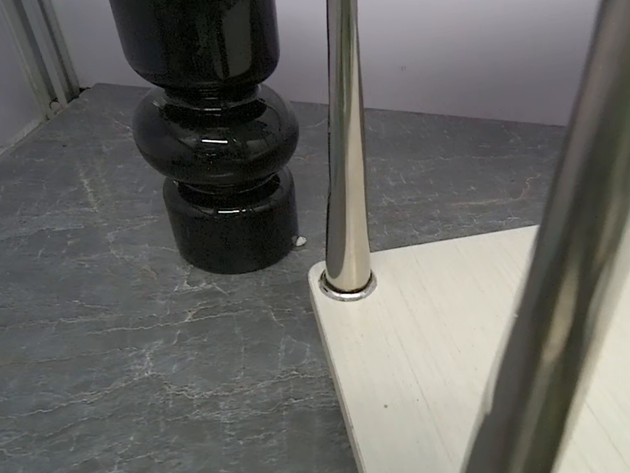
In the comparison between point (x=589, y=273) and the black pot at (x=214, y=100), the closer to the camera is point (x=589, y=273).
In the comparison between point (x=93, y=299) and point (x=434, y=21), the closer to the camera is point (x=93, y=299).
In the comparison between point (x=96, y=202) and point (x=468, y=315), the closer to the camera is point (x=468, y=315).
